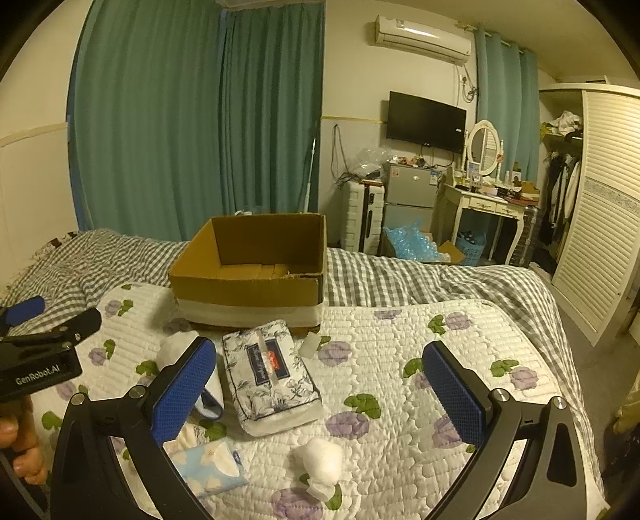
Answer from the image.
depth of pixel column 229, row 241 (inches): 18.1
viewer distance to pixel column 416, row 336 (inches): 12.8
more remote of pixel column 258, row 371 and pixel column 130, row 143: pixel column 130, row 143
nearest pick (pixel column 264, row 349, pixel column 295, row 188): pixel column 264, row 349
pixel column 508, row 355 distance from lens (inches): 9.0
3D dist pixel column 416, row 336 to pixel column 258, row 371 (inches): 8.8
